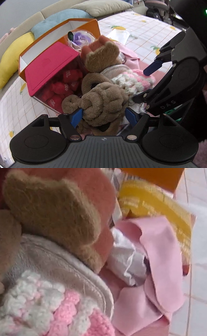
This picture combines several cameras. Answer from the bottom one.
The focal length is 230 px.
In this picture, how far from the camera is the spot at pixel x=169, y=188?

approximately 28.5 cm

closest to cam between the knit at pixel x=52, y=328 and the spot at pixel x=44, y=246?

the knit at pixel x=52, y=328

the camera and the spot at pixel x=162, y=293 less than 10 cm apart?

no

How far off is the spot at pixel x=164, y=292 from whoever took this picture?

approximately 21.8 cm

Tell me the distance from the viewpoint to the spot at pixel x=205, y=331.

approximately 22.6 cm

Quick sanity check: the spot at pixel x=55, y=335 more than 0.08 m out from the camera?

yes

